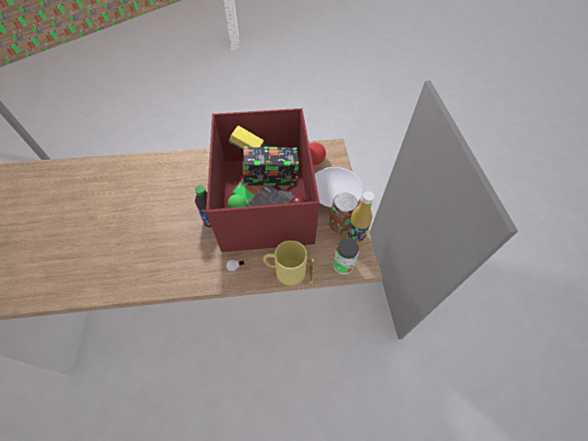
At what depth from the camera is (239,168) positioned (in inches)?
48.50

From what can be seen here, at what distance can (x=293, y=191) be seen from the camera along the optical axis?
1171 mm

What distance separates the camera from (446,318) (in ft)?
5.655

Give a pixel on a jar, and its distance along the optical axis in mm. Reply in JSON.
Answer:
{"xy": [342, 212], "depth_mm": 978}

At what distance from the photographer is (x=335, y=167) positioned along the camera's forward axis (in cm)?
118.9

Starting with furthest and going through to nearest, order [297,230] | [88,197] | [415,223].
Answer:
[415,223], [88,197], [297,230]

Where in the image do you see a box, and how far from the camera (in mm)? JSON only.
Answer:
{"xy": [269, 165], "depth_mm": 941}

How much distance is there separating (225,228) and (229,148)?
0.399 metres

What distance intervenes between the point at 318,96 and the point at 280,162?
2.052m

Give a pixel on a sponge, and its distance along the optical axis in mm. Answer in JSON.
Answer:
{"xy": [244, 139], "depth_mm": 1040}

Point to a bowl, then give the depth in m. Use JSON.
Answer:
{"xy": [336, 184], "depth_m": 1.190}

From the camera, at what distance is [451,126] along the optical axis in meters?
1.026

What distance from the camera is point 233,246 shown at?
1013 millimetres

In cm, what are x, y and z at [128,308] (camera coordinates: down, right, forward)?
(46.9, -88.7, 174.6)

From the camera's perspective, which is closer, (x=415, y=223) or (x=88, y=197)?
(x=88, y=197)

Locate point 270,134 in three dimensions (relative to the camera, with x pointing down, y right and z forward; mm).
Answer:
(-306, -84, 1165)

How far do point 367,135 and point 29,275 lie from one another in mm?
2209

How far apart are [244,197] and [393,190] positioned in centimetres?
81.8

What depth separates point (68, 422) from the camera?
1455 mm

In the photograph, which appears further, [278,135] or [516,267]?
[516,267]

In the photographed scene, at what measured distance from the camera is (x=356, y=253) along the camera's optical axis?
90.5cm
